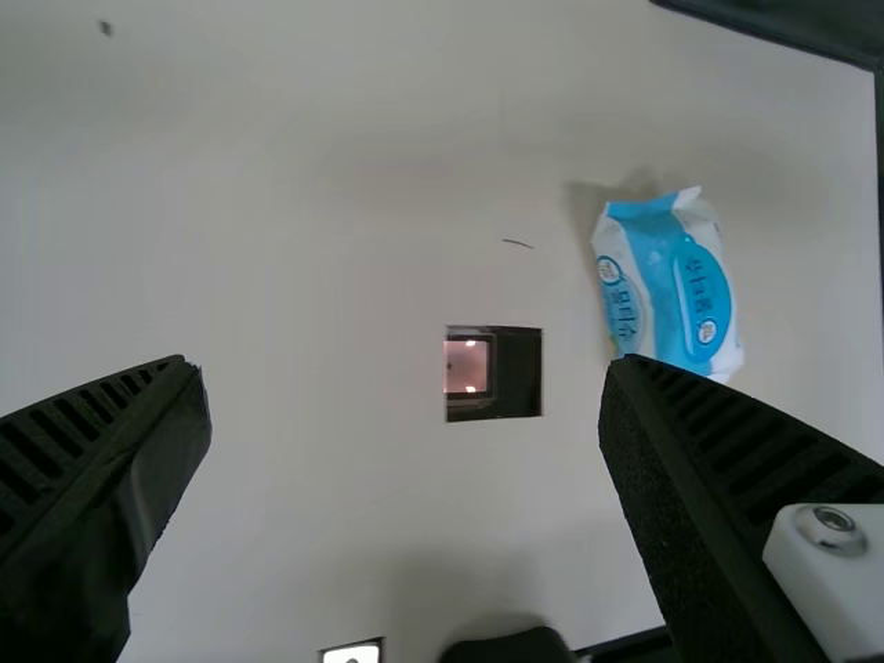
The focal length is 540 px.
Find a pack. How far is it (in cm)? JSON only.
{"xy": [677, 290], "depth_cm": 33.9}
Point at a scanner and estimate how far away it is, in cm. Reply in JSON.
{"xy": [482, 373], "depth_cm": 35.0}
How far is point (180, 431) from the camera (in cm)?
9.9
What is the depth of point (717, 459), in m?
0.08
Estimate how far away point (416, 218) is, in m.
0.34
